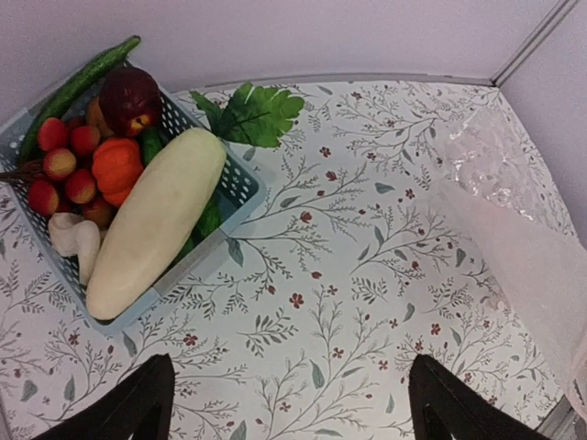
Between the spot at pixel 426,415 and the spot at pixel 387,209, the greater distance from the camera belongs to the spot at pixel 387,209.
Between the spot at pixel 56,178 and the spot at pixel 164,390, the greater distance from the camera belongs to the spot at pixel 56,178.
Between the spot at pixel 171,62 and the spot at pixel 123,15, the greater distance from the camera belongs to the spot at pixel 171,62.
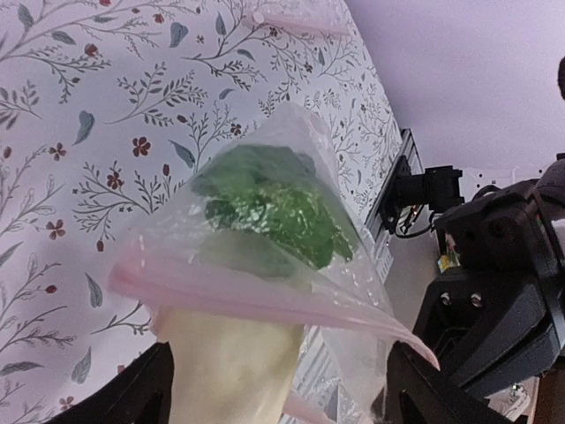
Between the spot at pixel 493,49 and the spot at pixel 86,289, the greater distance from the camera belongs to the spot at pixel 493,49.
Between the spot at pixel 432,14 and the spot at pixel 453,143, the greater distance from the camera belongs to the spot at pixel 453,143.
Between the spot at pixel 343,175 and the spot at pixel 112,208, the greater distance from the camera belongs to the spot at pixel 343,175.
